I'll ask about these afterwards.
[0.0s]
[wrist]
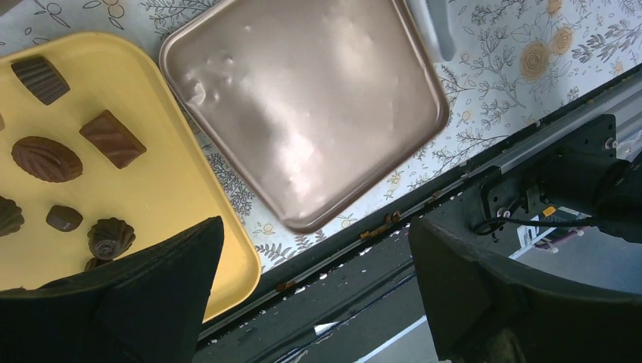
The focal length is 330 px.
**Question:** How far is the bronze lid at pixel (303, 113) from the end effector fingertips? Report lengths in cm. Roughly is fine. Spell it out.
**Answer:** fourteen centimetres

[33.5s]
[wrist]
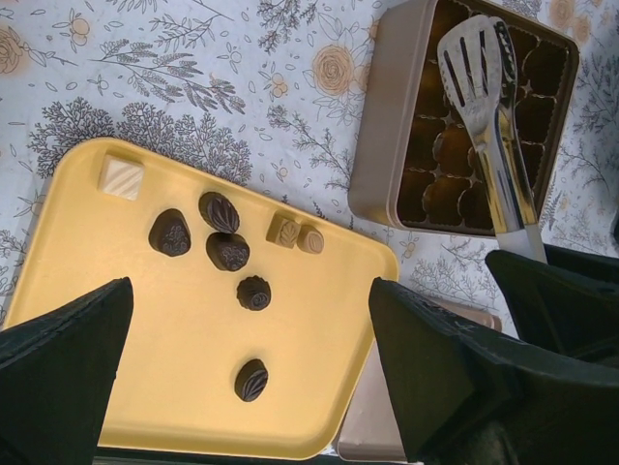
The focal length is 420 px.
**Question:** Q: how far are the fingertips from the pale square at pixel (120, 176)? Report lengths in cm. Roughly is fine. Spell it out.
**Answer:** sixteen centimetres

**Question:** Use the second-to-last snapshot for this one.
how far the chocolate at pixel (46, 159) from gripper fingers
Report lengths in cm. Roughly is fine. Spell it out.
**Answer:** eighteen centimetres

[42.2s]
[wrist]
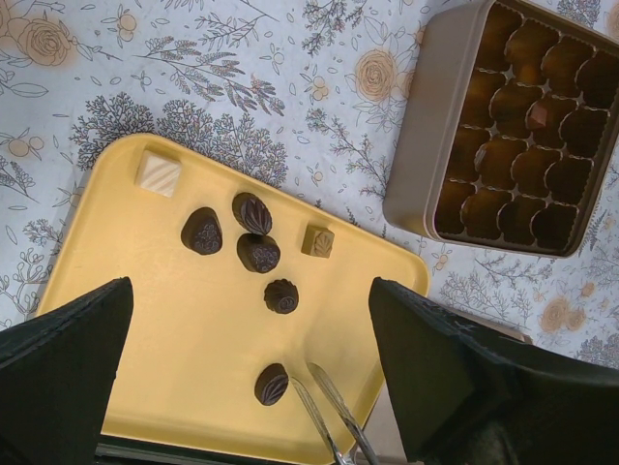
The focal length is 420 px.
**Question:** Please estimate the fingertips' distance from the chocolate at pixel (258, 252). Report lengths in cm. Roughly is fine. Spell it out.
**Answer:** seventeen centimetres

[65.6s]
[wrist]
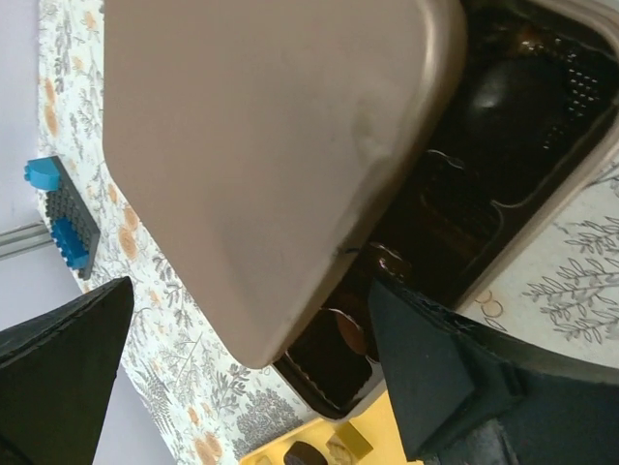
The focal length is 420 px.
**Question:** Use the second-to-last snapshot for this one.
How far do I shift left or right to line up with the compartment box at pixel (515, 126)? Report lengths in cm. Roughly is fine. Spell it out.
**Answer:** right by twenty-one centimetres

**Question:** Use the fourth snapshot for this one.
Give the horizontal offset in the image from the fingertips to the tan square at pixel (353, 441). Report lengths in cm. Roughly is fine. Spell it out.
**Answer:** right by six centimetres

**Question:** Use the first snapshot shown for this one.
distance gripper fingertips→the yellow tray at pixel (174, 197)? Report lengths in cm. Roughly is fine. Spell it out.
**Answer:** fifteen centimetres

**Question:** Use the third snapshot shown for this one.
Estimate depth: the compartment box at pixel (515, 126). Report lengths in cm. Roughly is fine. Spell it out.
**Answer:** thirty-four centimetres

